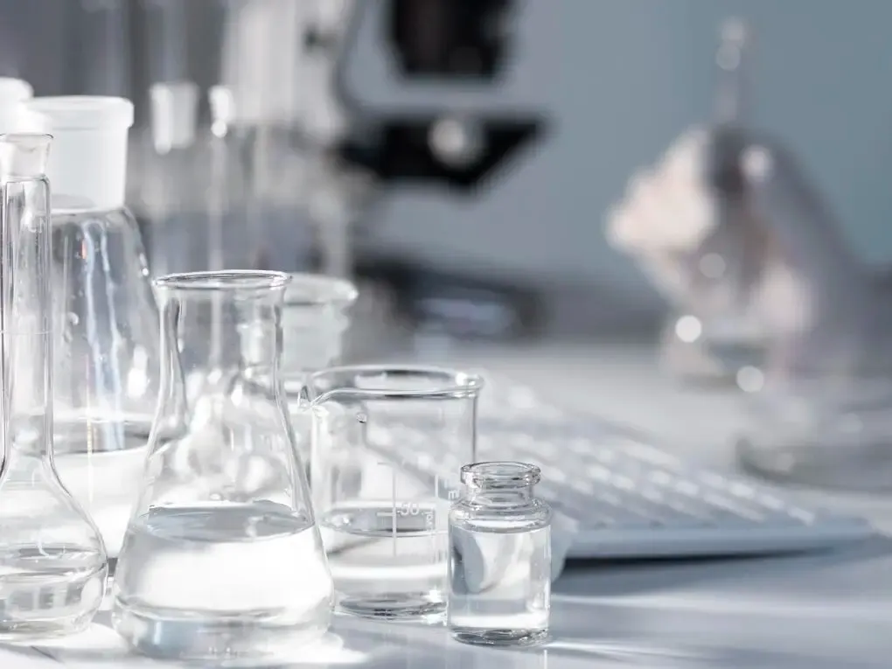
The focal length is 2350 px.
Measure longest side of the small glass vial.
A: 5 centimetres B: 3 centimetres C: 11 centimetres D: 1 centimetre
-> A
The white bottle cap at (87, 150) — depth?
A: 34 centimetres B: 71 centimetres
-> B
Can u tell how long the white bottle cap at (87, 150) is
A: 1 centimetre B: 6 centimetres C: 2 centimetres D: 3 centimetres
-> D
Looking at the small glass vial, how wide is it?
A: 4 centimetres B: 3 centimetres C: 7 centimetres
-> B
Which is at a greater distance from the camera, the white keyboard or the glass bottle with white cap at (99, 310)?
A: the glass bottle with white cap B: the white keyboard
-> B
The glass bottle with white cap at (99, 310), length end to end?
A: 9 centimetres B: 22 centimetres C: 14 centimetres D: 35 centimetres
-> C
